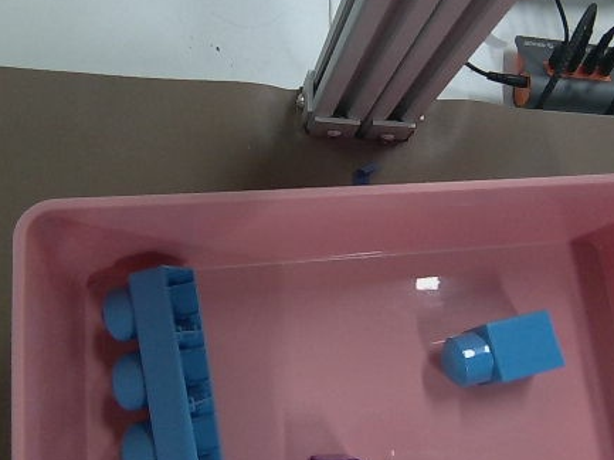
Comparing how far the spot at x=125, y=277 and the spot at x=37, y=226 are from the camera, the farther is the spot at x=125, y=277.
For the spot at x=7, y=376 versus the spot at x=41, y=322, the deeper object is the spot at x=7, y=376.
The spot at x=126, y=351 sits 34 cm from the camera.
As far as I can tell, the spot at x=333, y=276 is 37 cm from the camera.
The spot at x=41, y=322 lies at a distance from the spot at x=125, y=277 of about 9 cm.
Measured in 3D, the distance from the spot at x=7, y=376 to the spot at x=333, y=276 is 17 cm.
